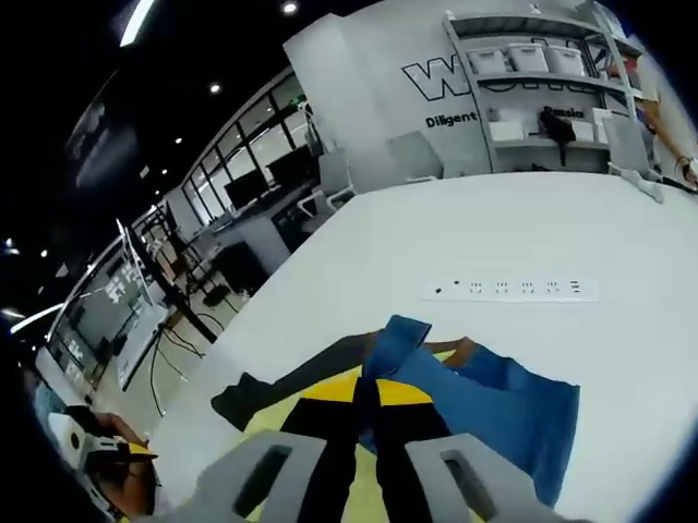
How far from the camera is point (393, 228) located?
59.0cm

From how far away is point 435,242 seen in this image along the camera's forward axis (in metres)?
0.465

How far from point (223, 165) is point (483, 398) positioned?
17.637 feet

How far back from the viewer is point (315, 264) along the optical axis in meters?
0.589

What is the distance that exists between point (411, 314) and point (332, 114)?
245.8 cm

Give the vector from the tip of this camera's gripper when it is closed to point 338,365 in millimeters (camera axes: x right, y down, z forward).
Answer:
(-44, 73, 172)

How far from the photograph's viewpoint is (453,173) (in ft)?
6.925

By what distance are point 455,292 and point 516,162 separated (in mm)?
2010

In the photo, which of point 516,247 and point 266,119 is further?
point 266,119

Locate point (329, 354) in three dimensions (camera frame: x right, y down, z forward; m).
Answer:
(-0.047, 0.119, 0.320)

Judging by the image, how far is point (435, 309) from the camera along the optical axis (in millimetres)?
324

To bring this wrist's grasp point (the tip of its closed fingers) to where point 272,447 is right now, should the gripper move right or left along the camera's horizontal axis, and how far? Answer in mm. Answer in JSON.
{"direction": "left", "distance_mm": 38}

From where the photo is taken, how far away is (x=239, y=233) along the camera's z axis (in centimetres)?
213.6

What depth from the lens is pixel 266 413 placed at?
0.834 feet

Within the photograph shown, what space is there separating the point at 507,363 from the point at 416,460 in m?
0.217

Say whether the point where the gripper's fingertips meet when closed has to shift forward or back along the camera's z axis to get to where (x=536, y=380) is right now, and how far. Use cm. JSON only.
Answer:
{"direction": "forward", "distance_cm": 4.5}

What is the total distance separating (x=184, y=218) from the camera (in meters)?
4.752

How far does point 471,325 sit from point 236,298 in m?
2.710

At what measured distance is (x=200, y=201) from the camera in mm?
4803

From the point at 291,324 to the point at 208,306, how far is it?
2937mm

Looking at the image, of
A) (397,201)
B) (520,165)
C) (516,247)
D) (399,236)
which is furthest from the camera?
(520,165)

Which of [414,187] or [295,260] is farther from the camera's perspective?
[414,187]

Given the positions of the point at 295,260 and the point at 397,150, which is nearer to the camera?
the point at 295,260

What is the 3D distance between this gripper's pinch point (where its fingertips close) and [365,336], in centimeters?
20.3

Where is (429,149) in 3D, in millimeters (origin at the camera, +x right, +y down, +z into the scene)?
(569, -1048, 1690)

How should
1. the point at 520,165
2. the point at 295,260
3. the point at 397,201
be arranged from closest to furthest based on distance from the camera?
the point at 295,260, the point at 397,201, the point at 520,165

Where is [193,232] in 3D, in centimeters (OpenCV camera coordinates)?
(-456.0, -110.5, 494.4)
